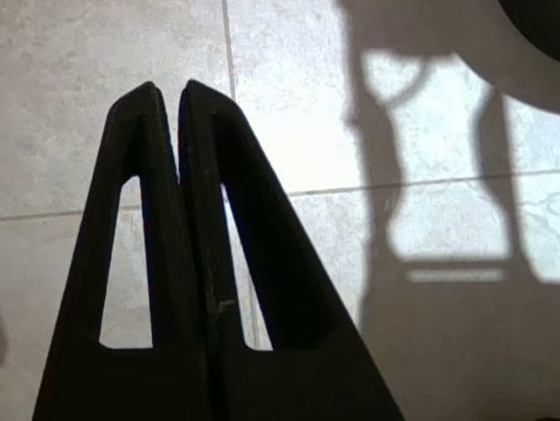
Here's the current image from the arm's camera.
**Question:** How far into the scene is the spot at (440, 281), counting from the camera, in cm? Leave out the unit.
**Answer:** 68.1

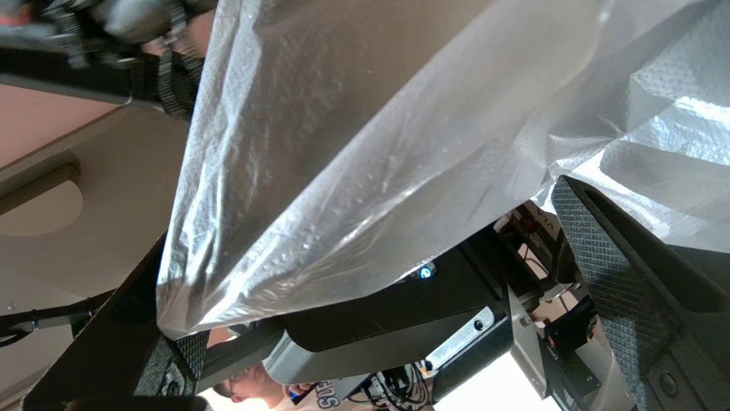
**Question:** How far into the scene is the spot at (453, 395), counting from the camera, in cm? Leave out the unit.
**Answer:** 45.8

